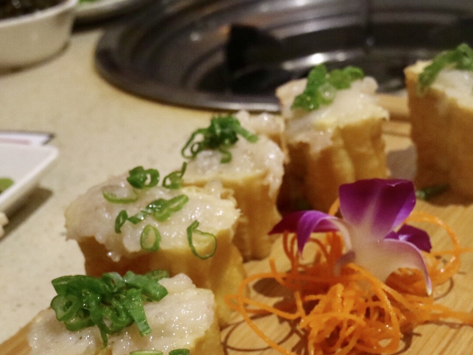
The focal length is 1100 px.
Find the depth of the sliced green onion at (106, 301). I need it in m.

0.350 m

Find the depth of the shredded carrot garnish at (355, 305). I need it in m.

0.377 m

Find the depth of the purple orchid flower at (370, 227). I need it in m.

0.382 m

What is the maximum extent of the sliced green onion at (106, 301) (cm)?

3.8 cm

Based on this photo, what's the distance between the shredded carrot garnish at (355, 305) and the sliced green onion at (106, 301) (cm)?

8.8 cm

